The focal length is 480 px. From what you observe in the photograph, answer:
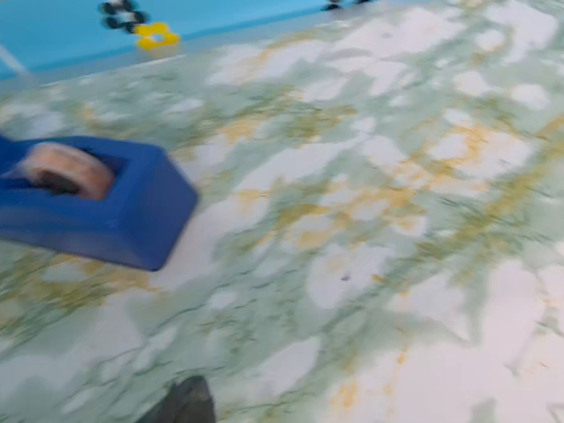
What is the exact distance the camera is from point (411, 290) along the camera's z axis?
344 mm

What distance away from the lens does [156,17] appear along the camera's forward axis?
0.543 m

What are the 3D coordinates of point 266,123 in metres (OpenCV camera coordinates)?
(-0.010, -0.075, 0.454)

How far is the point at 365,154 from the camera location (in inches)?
16.15

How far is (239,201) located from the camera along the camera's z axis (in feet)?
1.378

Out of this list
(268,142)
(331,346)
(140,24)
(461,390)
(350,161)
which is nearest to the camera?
(461,390)

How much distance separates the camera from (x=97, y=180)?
382 millimetres

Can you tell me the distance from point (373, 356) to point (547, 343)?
0.115 meters

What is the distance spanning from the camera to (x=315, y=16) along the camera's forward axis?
52.2 centimetres

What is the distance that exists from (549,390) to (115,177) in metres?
0.320

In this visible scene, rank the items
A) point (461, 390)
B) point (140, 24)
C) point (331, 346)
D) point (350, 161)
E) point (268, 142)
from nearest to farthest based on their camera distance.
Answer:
point (461, 390)
point (331, 346)
point (350, 161)
point (268, 142)
point (140, 24)

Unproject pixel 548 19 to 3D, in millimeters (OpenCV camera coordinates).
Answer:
(266, -181, 427)

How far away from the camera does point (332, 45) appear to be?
482mm

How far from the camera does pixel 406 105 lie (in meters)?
0.424

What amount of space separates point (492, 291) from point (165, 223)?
0.784 ft

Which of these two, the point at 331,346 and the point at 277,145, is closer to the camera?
the point at 331,346

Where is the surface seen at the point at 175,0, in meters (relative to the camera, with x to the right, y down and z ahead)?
(-0.103, -0.203, 0.528)

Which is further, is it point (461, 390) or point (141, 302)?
point (141, 302)

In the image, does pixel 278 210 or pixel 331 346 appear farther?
pixel 278 210

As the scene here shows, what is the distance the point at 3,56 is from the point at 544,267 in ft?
1.777

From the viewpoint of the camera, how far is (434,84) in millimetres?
428

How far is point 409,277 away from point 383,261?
0.023m

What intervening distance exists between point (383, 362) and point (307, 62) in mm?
276
